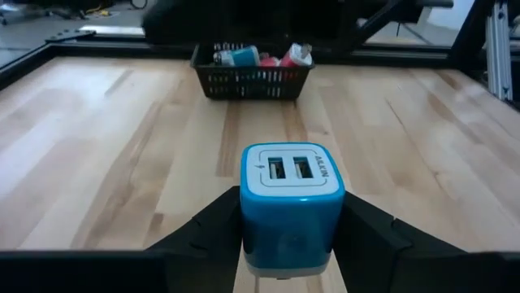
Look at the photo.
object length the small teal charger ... 48 mm
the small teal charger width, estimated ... 30 mm
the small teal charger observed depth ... 81 mm
